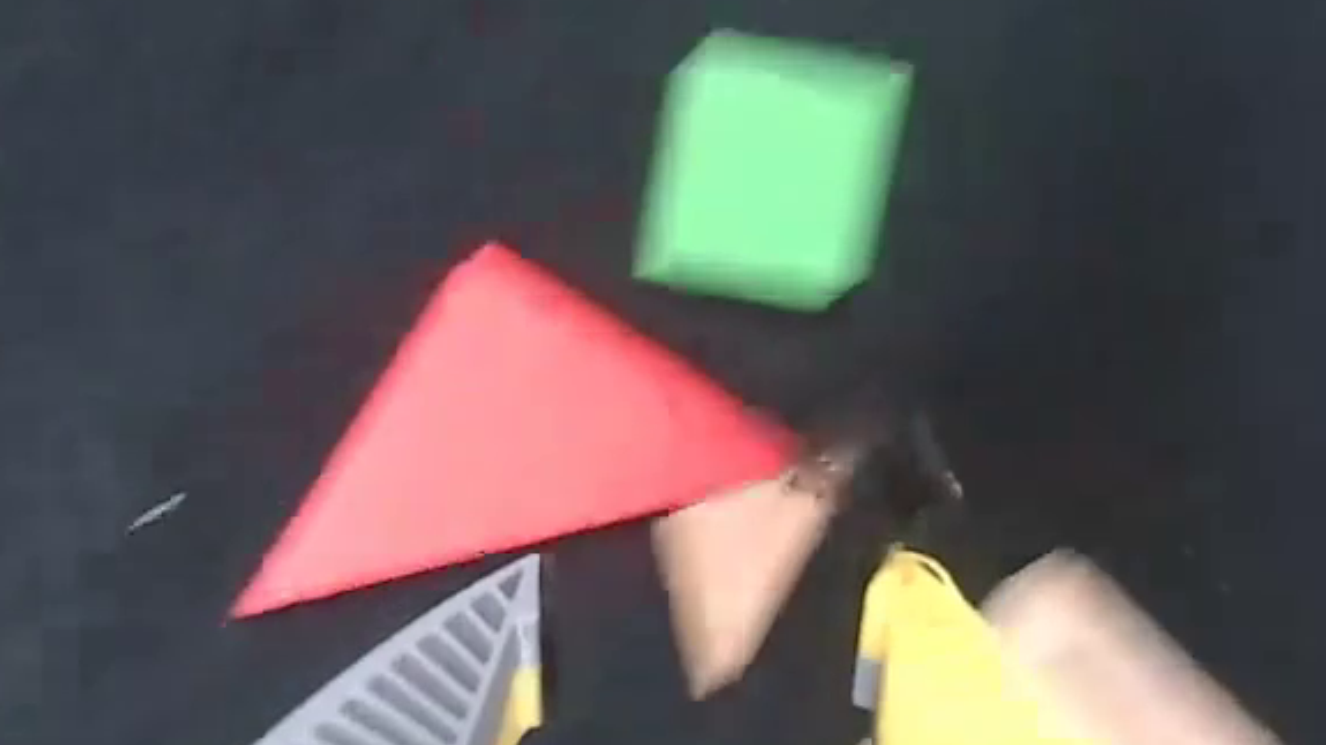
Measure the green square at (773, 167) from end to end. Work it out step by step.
Actual size ≈ 4.3 cm
Opposite edges: (748, 297), (797, 44)
Size in pixels = √((797 − 748)² + (297 − 44)²) = 258 px
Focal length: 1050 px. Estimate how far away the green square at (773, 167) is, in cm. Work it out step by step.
Distance from the camera = focal length × actual size ÷ size in pixels = 1050 × 4.3 ÷ 258 = 17.5 cm
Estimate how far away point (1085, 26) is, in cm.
18.2
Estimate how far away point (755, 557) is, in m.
0.181
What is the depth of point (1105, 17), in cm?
18.2
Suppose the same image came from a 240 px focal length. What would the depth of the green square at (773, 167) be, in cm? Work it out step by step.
Distance from the camera = focal length × actual size ÷ size in pixels = 240 × 4.3 ÷ 258 = 4.0 cm
